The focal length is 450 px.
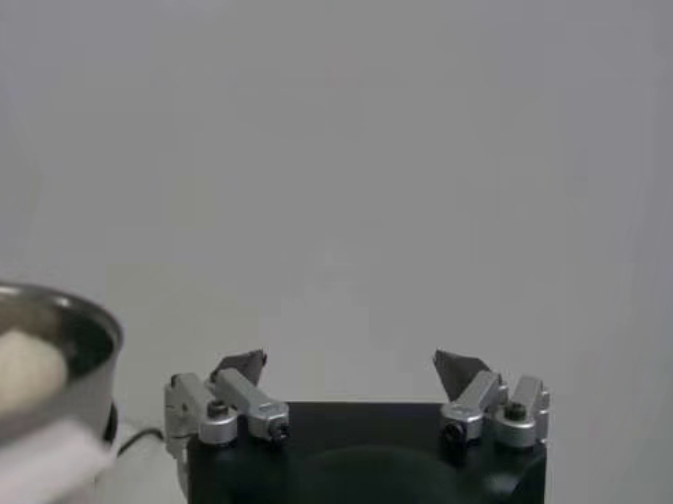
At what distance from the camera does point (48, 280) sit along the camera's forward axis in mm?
649

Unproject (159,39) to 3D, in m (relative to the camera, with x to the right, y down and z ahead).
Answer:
(-0.218, -0.263, 0.548)

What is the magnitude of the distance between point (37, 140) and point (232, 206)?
34.1 centimetres

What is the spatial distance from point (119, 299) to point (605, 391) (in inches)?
22.87

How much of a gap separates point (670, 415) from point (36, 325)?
0.573 m

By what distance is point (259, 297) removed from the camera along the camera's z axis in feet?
1.742

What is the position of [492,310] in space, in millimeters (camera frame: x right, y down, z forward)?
(155, 58, 445)

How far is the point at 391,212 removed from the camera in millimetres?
469

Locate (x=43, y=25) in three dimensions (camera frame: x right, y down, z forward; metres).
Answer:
(-0.406, -0.314, 0.611)

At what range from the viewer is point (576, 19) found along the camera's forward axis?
0.400m

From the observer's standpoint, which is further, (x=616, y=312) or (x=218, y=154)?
(x=218, y=154)

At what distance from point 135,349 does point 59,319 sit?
22.8cm

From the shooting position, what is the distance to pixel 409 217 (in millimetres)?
463

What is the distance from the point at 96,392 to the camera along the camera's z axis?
0.288 metres

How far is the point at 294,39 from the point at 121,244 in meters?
0.347

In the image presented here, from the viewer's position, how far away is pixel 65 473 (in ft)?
0.743

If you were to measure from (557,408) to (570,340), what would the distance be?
0.070 meters

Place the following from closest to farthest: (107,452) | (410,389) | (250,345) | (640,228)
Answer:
1. (107,452)
2. (640,228)
3. (410,389)
4. (250,345)

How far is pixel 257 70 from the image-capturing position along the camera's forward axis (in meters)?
0.506

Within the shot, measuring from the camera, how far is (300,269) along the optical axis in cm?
51.0

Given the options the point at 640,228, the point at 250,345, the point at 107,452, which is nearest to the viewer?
the point at 107,452
